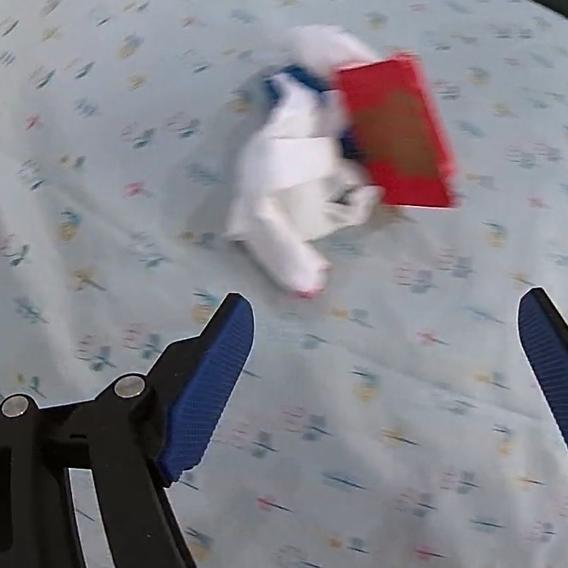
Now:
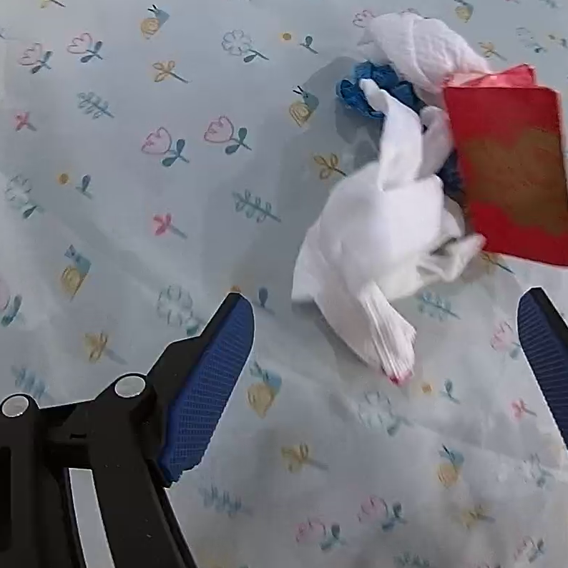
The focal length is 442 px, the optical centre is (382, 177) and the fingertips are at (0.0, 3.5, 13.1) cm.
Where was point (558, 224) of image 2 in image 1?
[431, 168]
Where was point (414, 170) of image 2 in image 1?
[306, 130]
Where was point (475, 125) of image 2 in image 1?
[361, 98]
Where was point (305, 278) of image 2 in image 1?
[237, 222]
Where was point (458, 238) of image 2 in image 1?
[356, 188]
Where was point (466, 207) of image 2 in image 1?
[364, 165]
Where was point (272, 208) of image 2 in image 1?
[218, 175]
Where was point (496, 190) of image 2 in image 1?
[381, 147]
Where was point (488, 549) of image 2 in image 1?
[413, 474]
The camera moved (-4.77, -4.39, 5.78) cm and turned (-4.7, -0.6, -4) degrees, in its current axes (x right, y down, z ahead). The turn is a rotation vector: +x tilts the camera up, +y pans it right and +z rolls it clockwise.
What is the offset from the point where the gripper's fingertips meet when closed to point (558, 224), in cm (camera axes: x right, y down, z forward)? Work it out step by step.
In image 1: (431, 168)
Lens distortion: too large to triangulate
Depth ≈ 18.8 cm
Right of the camera ≈ 7.9 cm
Down from the camera ≈ 2.2 cm
From the fingertips = (right, down, depth) − fingertips = (7.9, 2.2, 18.8) − (0.0, 3.5, 13.1) = (7.9, -1.3, 5.7) cm
Would the fingertips close on that exact spot? no
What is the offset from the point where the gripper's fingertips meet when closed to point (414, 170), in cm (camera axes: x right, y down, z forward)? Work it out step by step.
In image 1: (306, 130)
Lens distortion: small
Without the rotation = (306, 130) rotated by (4.7, 0.6, 4) degrees = (315, 88)
Shift in x = 315 − 414 = -99 px
Pixels from centre = 315 − 382 = -67 px
Depth = (focal length × move right − pixels from centre × move ahead) / shift = (442 × (-4.77) − (-67) × 5.78) / (-99) = (-2108.34 − (-387.26)) / (-99) = -1721.08 / (-99) = 17.4 cm
Right of the camera = (x − centre x) × depth / focal length = (414 − 382) × 17.4 / 442 = 1.3 cm
Down from the camera = (y − centre y) × depth / focal length = (170 − 177) × 17.4 / 442 = -0.3 cm
From the fingertips = (right, down, depth) − fingertips = (1.3, -0.3, 17.4) − (0.0, 3.5, 13.1) = (1.3, -3.8, 4.3) cm
Would the fingertips close on that exact spot? no
